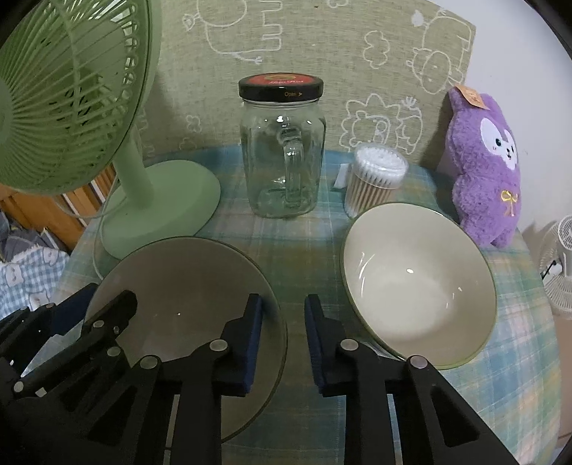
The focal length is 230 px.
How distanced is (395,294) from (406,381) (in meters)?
0.116

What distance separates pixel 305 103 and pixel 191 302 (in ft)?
0.559

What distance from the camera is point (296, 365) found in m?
0.149

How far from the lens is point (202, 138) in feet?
1.045

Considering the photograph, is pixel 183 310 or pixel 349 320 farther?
pixel 349 320

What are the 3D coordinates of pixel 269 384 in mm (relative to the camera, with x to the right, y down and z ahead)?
(-7, 67, 85)

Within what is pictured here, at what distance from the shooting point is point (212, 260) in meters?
0.138

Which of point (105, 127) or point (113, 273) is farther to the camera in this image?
point (113, 273)

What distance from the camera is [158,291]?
0.138 metres

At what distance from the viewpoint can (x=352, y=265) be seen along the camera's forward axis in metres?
0.138

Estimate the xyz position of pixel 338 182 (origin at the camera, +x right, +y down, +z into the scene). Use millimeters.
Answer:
(60, -57, 254)

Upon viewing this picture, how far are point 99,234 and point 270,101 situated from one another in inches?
10.35

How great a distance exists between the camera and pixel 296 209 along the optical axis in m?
0.235

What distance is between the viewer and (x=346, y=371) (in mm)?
66

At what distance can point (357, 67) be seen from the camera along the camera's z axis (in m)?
0.225

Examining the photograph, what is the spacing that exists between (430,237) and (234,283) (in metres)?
0.153

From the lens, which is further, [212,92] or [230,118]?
[230,118]

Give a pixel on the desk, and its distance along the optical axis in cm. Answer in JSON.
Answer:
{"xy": [306, 230], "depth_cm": 23.5}
